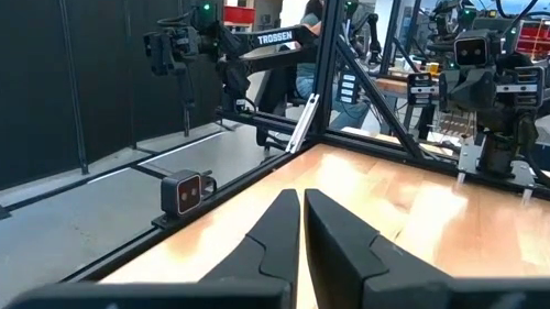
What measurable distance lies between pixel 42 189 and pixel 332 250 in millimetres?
2951

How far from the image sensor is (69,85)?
8.471 feet

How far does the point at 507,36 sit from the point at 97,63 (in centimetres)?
283.7

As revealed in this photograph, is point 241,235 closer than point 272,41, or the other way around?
point 241,235

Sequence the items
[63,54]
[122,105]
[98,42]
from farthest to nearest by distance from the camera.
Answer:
[122,105]
[98,42]
[63,54]

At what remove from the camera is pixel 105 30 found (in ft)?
8.90

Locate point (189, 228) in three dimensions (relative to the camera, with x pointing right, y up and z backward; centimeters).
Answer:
(-10.5, -9.1, -44.5)

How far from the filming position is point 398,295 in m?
0.05

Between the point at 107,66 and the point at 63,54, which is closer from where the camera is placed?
the point at 63,54

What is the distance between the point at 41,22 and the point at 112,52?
560 millimetres

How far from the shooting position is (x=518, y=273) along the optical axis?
0.42 meters

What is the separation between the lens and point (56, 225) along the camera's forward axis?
2147 mm

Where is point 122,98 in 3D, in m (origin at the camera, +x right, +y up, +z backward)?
(-1.289, 0.476, -3.002)

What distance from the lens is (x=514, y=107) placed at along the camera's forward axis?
23.33 inches

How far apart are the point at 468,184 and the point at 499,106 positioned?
6.01 inches

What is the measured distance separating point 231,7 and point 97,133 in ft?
7.16

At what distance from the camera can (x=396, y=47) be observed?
2498 mm

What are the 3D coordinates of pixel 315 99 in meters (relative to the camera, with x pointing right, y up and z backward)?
(0.090, 0.125, -0.807)

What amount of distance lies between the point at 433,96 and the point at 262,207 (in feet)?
1.11

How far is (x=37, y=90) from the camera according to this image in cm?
240.7

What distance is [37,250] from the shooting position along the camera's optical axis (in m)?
1.92

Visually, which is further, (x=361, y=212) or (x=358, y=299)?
(x=361, y=212)

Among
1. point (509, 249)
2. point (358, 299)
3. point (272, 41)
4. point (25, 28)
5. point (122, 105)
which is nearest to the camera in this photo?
point (358, 299)
